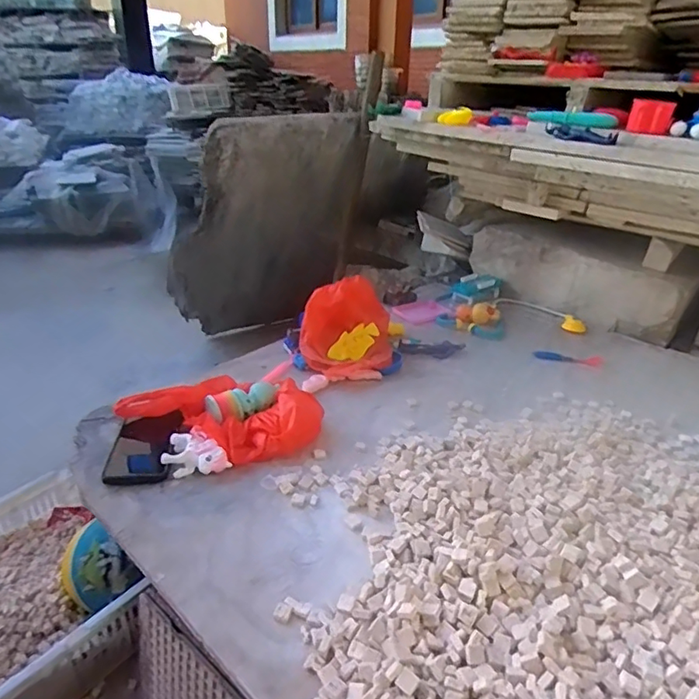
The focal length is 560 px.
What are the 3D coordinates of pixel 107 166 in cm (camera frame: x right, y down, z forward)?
(-110.0, -83.2, 255.1)

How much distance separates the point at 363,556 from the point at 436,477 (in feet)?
0.497

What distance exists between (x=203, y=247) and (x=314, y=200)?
34.0 cm

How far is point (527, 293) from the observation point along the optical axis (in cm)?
129.9

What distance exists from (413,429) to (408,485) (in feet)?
0.523

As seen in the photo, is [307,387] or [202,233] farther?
[202,233]

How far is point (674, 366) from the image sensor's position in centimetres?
103.7

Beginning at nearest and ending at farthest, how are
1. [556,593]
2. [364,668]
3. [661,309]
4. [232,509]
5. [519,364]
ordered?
[364,668] < [556,593] < [232,509] < [519,364] < [661,309]

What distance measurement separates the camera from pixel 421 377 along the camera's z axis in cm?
99.1

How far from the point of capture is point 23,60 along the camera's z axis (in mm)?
2141

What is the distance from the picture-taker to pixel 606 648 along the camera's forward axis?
0.498 metres

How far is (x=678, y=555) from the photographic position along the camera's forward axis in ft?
1.896

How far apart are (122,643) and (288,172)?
1090 mm

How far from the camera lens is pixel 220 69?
2369mm

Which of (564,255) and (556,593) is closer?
(556,593)

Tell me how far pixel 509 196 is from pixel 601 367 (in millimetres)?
417

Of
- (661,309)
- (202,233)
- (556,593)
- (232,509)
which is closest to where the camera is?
(556,593)

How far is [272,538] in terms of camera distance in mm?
654

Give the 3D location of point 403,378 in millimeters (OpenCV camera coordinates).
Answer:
(95, 51, 985)

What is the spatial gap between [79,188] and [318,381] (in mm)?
1775

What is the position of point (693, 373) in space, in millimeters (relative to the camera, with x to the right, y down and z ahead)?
(621, 44, 1013)

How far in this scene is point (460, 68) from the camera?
1.147 metres

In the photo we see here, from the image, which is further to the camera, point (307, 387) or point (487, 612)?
point (307, 387)
